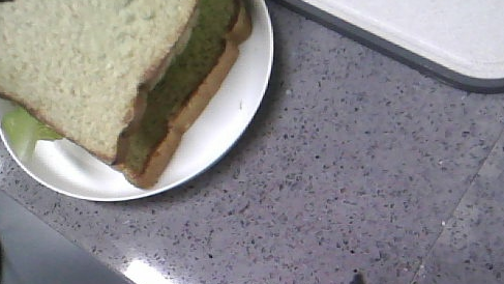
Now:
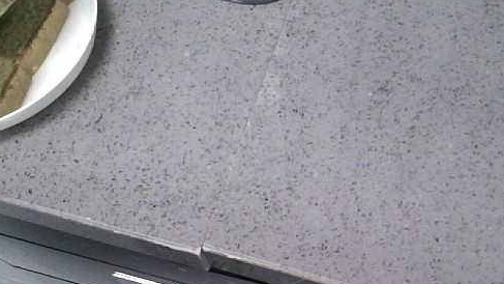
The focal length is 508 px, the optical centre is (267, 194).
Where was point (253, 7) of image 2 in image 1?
[465, 96]
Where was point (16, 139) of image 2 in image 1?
[152, 208]
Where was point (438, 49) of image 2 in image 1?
out of view
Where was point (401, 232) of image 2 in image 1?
out of view
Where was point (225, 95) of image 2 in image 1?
[399, 217]
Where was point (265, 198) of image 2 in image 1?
out of view
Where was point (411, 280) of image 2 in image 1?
out of view
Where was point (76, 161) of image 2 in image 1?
[210, 256]
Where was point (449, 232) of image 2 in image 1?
out of view
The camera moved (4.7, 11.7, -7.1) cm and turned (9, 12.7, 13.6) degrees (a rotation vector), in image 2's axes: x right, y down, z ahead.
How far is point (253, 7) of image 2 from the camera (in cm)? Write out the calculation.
Same point in image 1: (465, 96)
Lens distortion: small
With the camera's turn undone = (465, 96) rotated by (-9, -12.7, -13.6) degrees = (325, 152)
Disparity in y = 152 - 7 = 145 px
Pixels from centre = 152 - 194 = -42 px
Depth = (focal length * move down - pixels from centre * move ahead) / disparity = (508 * 11.7 - (-42) * (-7.1)) / 145 = (5943.6 - 298.2) / 145 = 5645.4 / 145 = 38.9 cm
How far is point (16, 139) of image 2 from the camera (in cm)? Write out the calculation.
Same point in image 1: (152, 208)
Lens distortion: small
With the camera's turn undone = (152, 208) rotated by (-9, -12.7, -13.6) degrees = (39, 337)
Disparity in y = 337 - 139 = 198 px
Pixels from centre = 337 - 194 = 143 px
Depth = (focal length * move down - pixels from centre * move ahead) / disparity = (508 * 11.7 - 143 * (-7.1)) / 198 = (5943.6 - (-1015.3)) / 198 = 6958.9 / 198 = 35.1 cm
